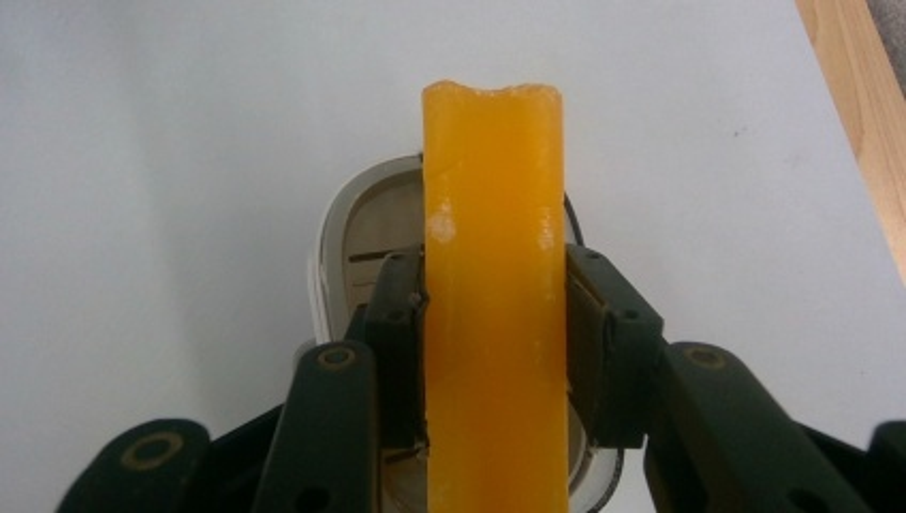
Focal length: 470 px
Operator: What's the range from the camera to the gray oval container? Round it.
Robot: 15 centimeters
